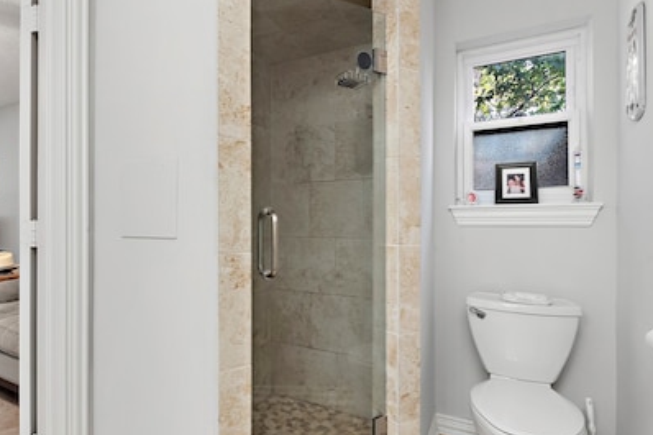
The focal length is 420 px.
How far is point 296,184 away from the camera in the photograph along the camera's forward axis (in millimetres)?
2063

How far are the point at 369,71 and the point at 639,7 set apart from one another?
1041 mm

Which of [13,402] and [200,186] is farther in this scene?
[13,402]

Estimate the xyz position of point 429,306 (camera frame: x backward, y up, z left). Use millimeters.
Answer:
(-2142, -439, -489)

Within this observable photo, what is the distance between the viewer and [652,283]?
165cm

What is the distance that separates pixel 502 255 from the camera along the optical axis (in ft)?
7.49

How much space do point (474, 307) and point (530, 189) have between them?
69 centimetres

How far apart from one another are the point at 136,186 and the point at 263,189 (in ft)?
2.01

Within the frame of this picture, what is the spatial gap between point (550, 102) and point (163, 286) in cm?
213

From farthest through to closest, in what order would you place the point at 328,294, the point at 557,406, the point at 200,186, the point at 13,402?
the point at 13,402, the point at 328,294, the point at 557,406, the point at 200,186

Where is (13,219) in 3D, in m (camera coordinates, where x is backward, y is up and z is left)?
(-4.81, -0.02, 3.85)

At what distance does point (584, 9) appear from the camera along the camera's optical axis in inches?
86.4

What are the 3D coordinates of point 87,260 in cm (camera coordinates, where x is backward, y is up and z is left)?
(-139, -15, 84)

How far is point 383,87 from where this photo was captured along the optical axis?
1787mm

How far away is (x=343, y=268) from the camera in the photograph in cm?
205

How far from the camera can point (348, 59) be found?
6.32 feet

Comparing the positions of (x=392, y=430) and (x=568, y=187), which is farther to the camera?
(x=568, y=187)

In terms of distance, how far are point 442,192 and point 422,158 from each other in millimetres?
524

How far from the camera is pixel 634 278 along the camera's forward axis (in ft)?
6.02

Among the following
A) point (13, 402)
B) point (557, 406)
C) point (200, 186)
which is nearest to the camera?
point (200, 186)

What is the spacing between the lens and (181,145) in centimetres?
125

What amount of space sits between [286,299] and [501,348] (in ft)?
3.36

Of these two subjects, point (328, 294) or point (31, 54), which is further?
point (328, 294)
